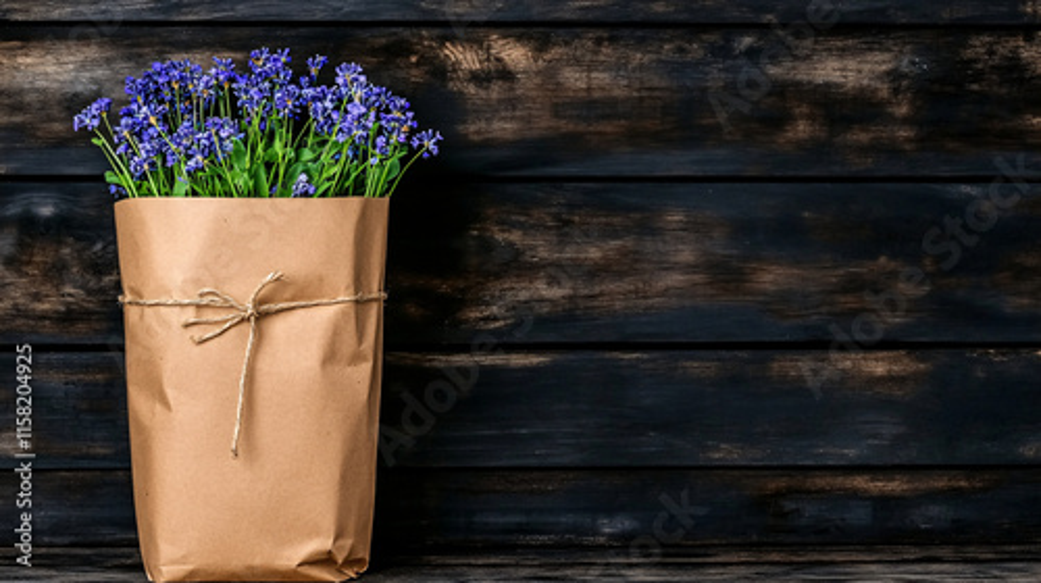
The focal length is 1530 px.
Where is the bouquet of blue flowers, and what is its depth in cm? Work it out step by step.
Location: (257, 132)
Endpoints: (73, 123), (440, 136)
Span in pixels = sqrt((440 - 73)^2 + (136 - 123)^2) = 367 px
True span ≈ 24.0 cm
Depth = focal length * true span / span in pixels = 1530 * 24.0 / 367 = 100.1 cm
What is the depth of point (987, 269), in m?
1.117
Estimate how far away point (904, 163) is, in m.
1.113
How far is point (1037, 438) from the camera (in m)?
1.118
